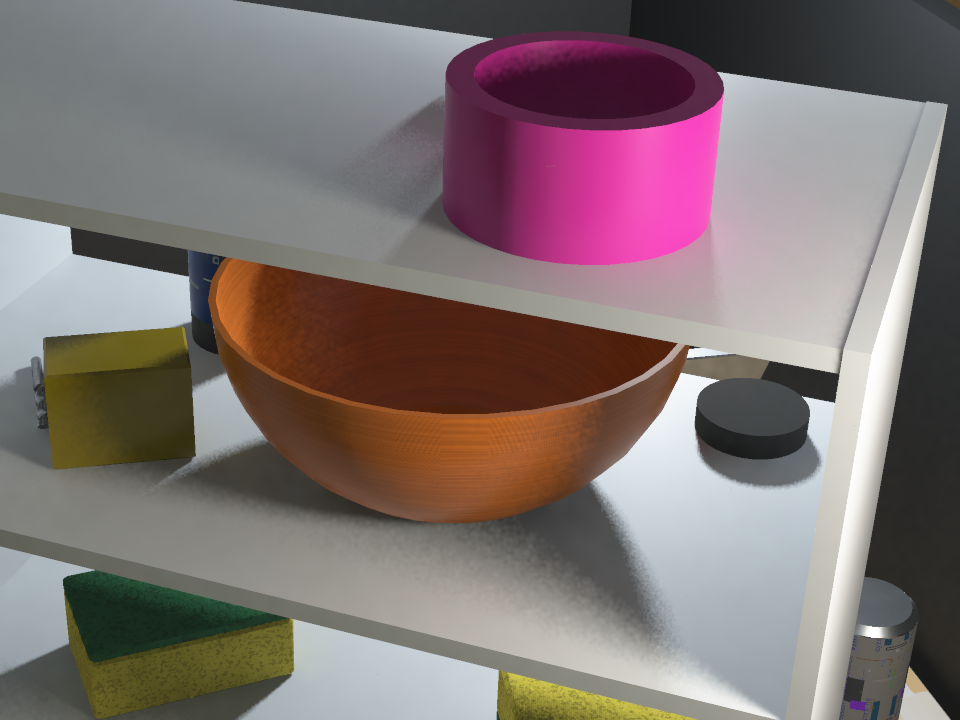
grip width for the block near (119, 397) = 59 mm
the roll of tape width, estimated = 93 mm
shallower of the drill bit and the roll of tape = the roll of tape
